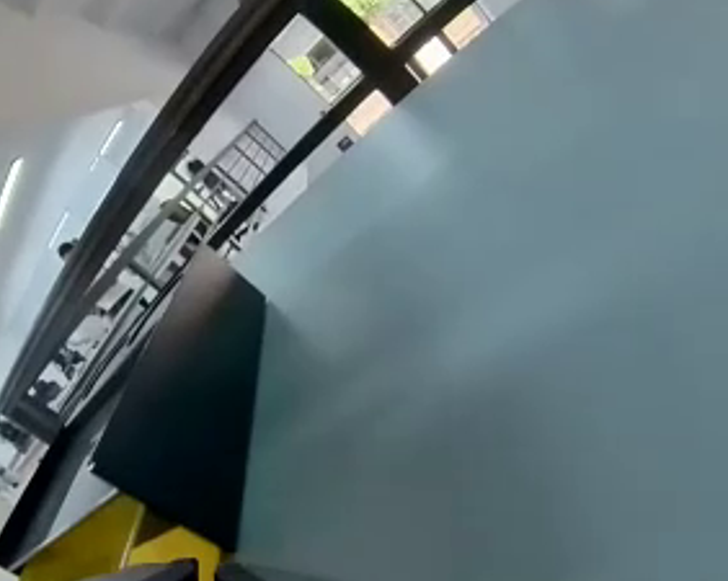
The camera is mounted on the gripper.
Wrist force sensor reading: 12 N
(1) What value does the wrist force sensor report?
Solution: The wrist force sensor reports 12 N.
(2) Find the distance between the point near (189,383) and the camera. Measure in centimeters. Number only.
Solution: 18.6
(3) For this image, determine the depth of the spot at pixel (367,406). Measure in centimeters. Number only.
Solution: 17.2
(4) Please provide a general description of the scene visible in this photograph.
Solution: The tilted view shows a bright indoor space with white walls, strip lights and windows in the background. A large, smooth, pale blue-grey surface fills much of the right side, and a dark flat panel stands at its left edge. Small areas of yellow are visible near the bottom, and cluttered work areas appear in the distance on the left.
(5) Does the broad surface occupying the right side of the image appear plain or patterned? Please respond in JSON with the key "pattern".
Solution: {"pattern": "plain"}
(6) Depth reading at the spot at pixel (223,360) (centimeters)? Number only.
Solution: 22.6
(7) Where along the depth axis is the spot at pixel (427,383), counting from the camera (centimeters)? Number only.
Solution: 16.2
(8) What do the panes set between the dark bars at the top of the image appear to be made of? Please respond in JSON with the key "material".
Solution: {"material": "glass"}
